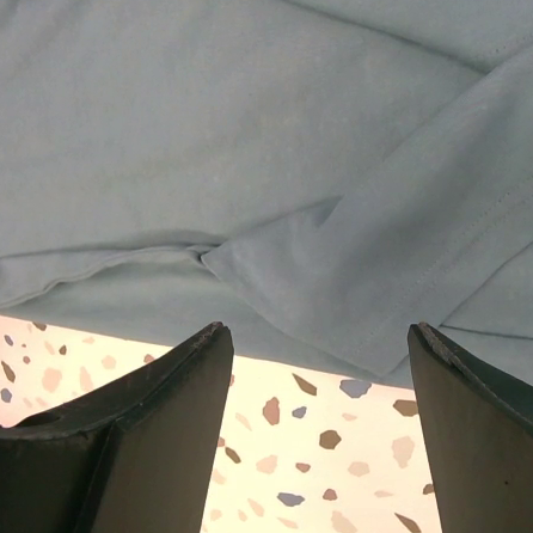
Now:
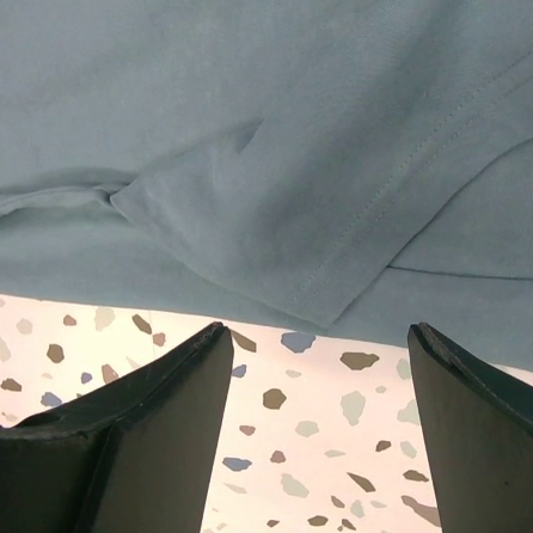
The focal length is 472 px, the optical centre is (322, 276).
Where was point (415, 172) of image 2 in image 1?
[467, 246]
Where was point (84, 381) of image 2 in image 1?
hidden
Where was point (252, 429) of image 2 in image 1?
[308, 467]
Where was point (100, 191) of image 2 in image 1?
[193, 252]
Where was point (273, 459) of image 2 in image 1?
[325, 496]
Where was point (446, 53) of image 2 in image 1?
[496, 150]
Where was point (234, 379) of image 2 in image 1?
[295, 419]
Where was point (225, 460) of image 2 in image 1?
[279, 495]
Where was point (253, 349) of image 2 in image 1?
[314, 393]
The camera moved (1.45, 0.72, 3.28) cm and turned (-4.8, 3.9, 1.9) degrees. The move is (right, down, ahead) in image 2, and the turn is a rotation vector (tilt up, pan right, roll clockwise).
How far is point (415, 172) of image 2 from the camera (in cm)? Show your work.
Same point in image 1: (467, 246)
Lens distortion: small
With the camera's turn undone = (467, 246) rotated by (4.8, -3.9, -1.9) degrees = (432, 203)
Parallax in y = 203 - 172 = 31 px
Pixels from centre = 203 - 276 = -73 px
Depth = (focal length * move down - pixels from centre * move ahead) / parallax = (472 * 0.72 - (-73) * 3.28) / 31 = (339.84 - (-239.44)) / 31 = 579.28 / 31 = 18.7 cm
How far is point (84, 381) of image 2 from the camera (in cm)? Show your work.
Same point in image 1: hidden, so can't triangulate
Estimated depth ≈ 29.4 cm
